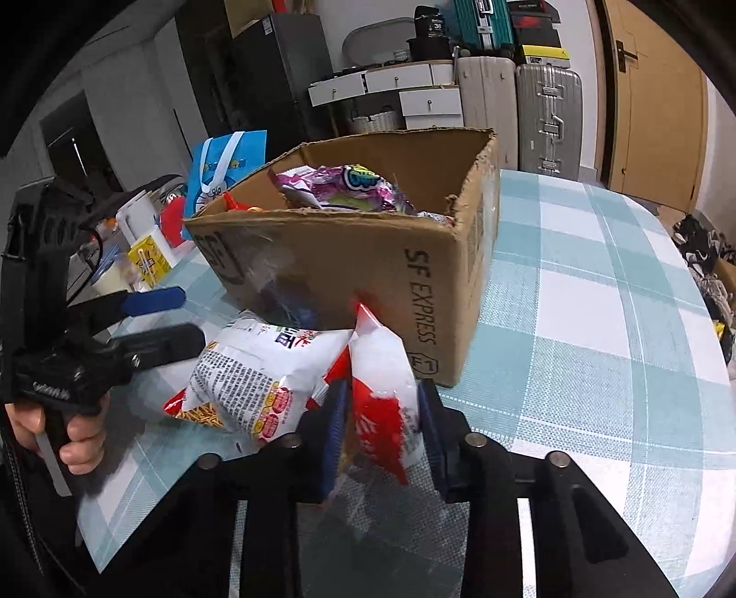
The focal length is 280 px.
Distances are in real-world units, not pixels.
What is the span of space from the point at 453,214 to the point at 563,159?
5.679ft

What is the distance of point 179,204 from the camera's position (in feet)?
2.193

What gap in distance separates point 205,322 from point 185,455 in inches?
5.91

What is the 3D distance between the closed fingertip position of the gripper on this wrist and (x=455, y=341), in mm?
43

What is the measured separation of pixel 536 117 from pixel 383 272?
1.686 metres

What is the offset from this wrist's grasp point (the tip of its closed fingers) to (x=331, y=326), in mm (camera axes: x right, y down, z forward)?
(-32, -31, 46)

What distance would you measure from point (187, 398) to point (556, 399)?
21.9 centimetres

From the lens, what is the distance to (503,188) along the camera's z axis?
357mm

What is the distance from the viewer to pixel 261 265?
162 mm

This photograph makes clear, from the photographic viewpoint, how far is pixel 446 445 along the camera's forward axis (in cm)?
7.6

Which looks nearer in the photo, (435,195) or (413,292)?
(413,292)

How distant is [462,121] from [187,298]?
1.706m

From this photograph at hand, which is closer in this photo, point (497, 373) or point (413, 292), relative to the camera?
point (413, 292)

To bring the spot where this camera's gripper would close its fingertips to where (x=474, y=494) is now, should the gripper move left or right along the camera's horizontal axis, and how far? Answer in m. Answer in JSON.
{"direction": "right", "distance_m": 0.023}

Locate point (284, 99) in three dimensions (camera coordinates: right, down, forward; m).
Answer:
(-0.723, -1.639, 1.559)

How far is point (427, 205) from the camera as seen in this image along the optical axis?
0.262 metres

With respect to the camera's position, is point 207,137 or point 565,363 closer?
point 565,363

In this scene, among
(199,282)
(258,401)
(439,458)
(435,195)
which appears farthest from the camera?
(199,282)

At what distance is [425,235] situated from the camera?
0.093 metres

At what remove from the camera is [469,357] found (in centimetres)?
18.1

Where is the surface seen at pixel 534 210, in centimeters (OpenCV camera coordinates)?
(19.5, -13.7, 30.4)

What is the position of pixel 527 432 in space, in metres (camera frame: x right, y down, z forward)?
(0.084, 0.066, 0.138)

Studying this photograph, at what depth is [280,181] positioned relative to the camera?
133 millimetres

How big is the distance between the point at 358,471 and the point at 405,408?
0.220 ft

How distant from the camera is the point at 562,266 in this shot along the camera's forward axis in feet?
0.740

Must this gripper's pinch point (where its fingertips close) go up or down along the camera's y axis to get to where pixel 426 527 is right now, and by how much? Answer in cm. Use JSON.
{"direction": "down", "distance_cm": 7.0}

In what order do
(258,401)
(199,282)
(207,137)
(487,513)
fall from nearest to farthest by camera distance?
1. (487,513)
2. (258,401)
3. (199,282)
4. (207,137)
